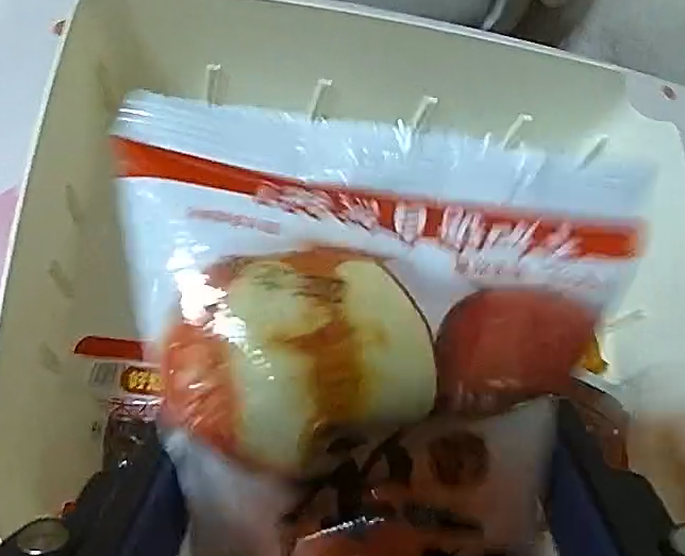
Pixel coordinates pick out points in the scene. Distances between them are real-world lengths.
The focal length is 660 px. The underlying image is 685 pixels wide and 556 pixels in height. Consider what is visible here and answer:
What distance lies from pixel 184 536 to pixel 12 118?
30.3 centimetres

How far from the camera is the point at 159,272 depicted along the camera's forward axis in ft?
0.325

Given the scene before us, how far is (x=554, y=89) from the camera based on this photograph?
0.341 meters

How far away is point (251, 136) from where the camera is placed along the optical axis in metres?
0.101

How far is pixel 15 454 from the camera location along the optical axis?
0.689ft

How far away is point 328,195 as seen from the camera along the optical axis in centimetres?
10.2

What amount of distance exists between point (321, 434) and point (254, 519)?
0.064 feet

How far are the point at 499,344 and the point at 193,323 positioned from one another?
1.80 inches

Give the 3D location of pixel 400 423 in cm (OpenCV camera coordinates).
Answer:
(0.9, 2.2, 9.7)

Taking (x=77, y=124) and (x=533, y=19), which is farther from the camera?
(x=533, y=19)

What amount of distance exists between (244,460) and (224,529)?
0.014m

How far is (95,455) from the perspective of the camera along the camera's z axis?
0.273m

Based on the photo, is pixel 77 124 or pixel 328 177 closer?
pixel 328 177

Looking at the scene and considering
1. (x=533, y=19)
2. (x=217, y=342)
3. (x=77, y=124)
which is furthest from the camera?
(x=533, y=19)

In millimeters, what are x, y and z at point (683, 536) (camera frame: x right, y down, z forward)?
(45, 35, 73)

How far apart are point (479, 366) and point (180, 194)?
0.173 feet

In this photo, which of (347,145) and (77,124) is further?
(77,124)

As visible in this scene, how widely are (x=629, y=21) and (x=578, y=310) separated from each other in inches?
23.62

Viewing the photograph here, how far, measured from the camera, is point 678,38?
531 mm

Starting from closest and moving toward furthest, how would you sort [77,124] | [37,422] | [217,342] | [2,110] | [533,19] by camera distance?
[217,342], [37,422], [77,124], [2,110], [533,19]

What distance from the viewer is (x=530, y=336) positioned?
0.096 m

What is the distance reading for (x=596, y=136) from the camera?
1.232ft

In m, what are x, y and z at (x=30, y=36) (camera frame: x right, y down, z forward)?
(-0.189, -0.142, 0.343)
